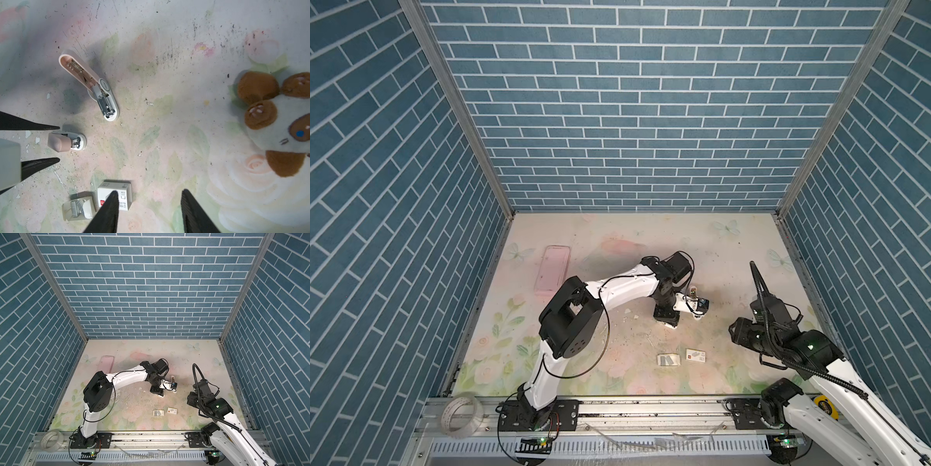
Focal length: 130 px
Seen from the camera, which is farther off, the stapler at x=65, y=140 or the point at x=261, y=58? Tell me briefly. The more distant is the stapler at x=65, y=140.
I want to know how far the brown-and-white plush toy at x=281, y=125 is from the camera. [inches] Tell me briefly. Looks like 5.4 in.
Tell me whether the point at x=191, y=140 is closer to the camera than the cream tray at x=77, y=205. Yes.
What's the distance to the point at x=62, y=174 from the camera position? [inches] Tell me briefly. It's 9.9 in away.
Looking at this photo, what's the depth of the point at x=219, y=89? [inches] Tell me briefly. The depth is 7.3 in.
So how far away from us is the point at x=38, y=32 in this picture? [inches] Tell me briefly. I'd estimate 11.2 in.
